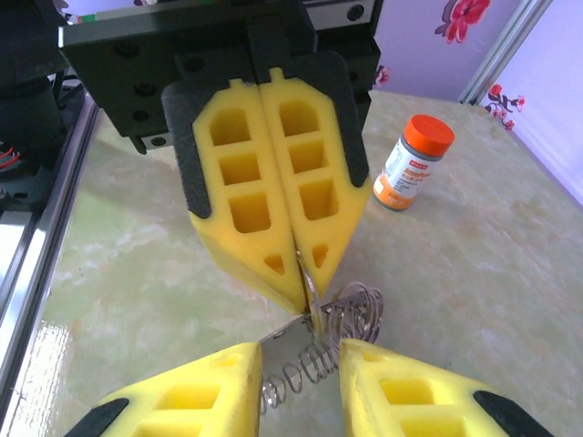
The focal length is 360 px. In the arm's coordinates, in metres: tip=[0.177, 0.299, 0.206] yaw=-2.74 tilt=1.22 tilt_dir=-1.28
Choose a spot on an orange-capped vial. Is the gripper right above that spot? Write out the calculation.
Orange-capped vial: pixel (425, 140)
Spot straight below the gripper: below the image
Gap right in the image ≈ 0.164 m
Gap up in the image ≈ 0.276 m
Image right, in the arm's axes = (cos(yaw), sin(yaw)) = (cos(-2.74), sin(-2.74)) = (-0.920, -0.391)
Image up, in the arm's axes = (-sin(yaw), cos(yaw)) = (0.391, -0.920)
Move = gap right * image right + gap up * image up = 0.164 * (-0.920, -0.391) + 0.276 * (0.391, -0.920) = (-0.043, -0.318) m
Target = tip + move = (0.177, 0.299) + (-0.043, -0.318) = (0.134, -0.019) m
Distance to move = sqrt((-0.043)^2 + (-0.318)^2) = 0.321 m
Lined up (within 0.02 m)? 0.321 >= 0.02, so no
